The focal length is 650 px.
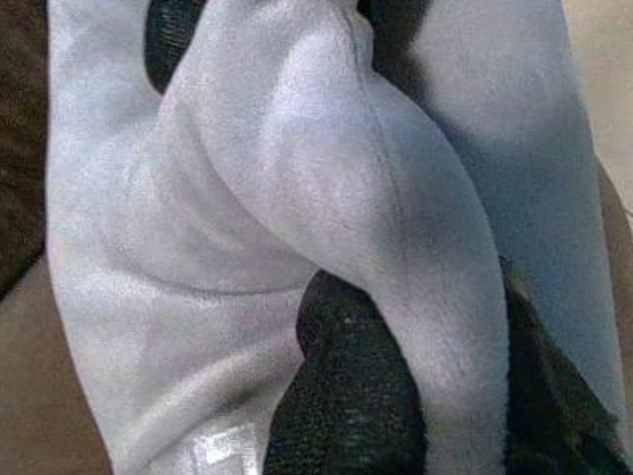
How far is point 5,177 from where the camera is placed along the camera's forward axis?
526 millimetres

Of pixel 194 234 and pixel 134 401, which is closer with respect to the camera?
pixel 194 234

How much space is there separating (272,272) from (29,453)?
488 mm

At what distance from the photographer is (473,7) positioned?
9.9 cm

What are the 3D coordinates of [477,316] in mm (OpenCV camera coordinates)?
(16, 8, 63)

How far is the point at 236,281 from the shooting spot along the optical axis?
11.0cm

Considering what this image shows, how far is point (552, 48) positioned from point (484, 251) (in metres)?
0.056

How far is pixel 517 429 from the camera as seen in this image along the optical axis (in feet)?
0.202

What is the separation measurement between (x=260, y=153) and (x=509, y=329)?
0.108ft

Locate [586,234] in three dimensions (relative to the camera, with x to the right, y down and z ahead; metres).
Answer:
(0.046, -0.001, 0.108)

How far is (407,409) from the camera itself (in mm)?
62

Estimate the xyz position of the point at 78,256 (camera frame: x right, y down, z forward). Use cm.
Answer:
(-5.1, 0.4, 14.5)

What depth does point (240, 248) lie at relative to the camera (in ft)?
0.325

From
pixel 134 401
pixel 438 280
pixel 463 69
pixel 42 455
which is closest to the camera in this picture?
pixel 438 280

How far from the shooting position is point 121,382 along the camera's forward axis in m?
0.135

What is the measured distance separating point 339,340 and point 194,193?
39mm

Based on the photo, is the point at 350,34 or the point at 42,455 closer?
the point at 350,34

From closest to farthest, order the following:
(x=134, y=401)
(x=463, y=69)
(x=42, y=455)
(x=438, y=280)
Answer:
1. (x=438, y=280)
2. (x=463, y=69)
3. (x=134, y=401)
4. (x=42, y=455)

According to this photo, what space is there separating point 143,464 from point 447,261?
0.094 metres

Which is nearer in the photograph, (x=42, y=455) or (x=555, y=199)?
(x=555, y=199)

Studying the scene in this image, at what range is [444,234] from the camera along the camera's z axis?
64mm

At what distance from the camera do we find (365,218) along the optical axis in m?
0.064
